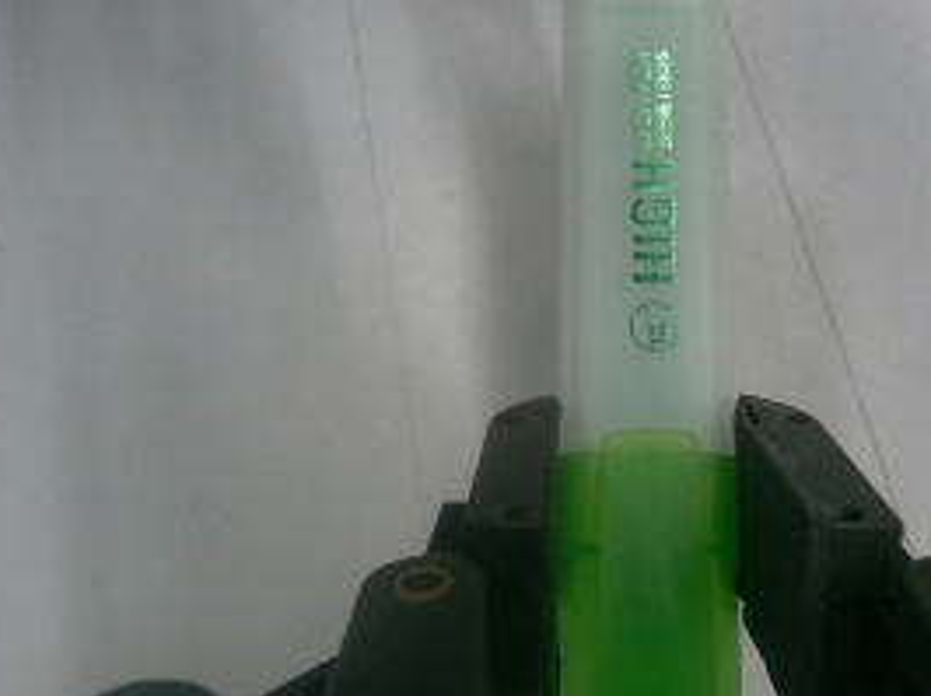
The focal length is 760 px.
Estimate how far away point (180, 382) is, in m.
0.155
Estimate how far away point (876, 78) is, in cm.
18.6
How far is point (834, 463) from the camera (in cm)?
8.2
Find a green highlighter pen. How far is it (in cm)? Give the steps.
Pixel: (649, 627)
Opposite edges: (561, 384), (729, 384)
Apparent size = 729 − 561 = 168 px
True size ≈ 1.9 cm
Distance = focal length × true size / apparent size = 760 × 1.9 / 168 = 8.6 cm
